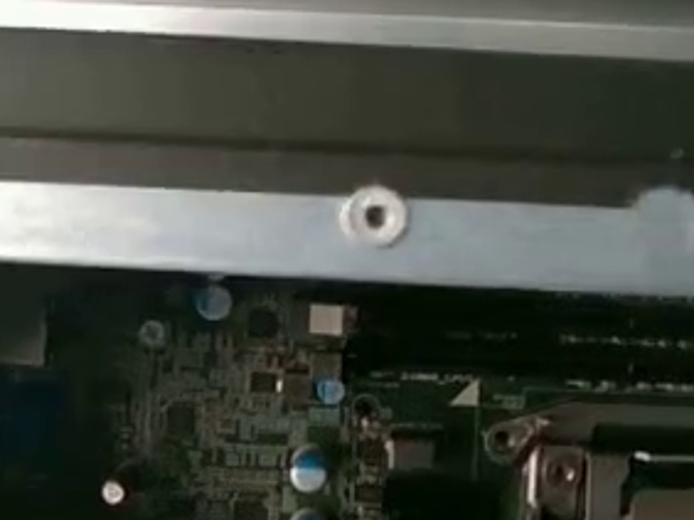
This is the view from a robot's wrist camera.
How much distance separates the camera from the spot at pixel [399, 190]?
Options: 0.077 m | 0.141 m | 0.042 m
0.077 m
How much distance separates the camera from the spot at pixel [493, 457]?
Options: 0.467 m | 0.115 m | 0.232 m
0.232 m
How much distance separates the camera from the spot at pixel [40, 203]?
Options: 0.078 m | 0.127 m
0.078 m
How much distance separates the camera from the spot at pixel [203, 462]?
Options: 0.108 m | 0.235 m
0.235 m
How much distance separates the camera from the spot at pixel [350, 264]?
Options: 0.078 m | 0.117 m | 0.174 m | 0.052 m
0.078 m
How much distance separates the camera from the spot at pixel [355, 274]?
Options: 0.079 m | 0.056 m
0.079 m
